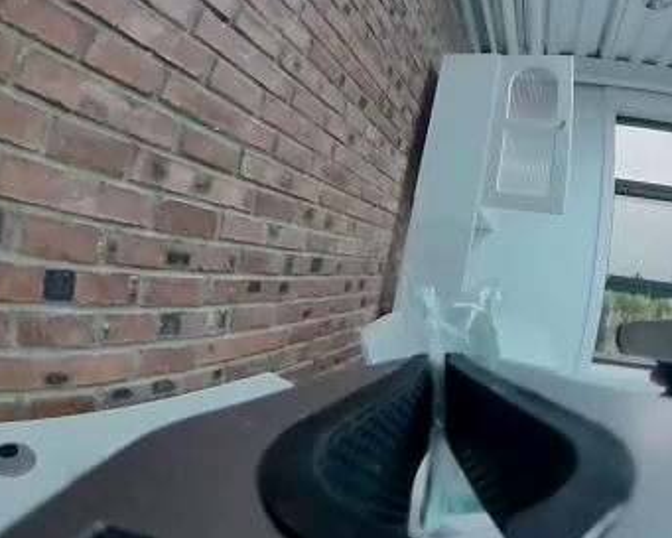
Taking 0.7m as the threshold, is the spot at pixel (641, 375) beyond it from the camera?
Yep
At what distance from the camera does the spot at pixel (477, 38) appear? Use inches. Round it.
Roughly 59in
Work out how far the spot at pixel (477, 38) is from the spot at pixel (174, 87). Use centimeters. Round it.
Roughly 207cm
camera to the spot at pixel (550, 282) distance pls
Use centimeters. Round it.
Roughly 182cm
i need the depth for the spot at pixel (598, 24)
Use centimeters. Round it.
Roughly 113cm
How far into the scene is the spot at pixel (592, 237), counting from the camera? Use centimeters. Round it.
Roughly 166cm
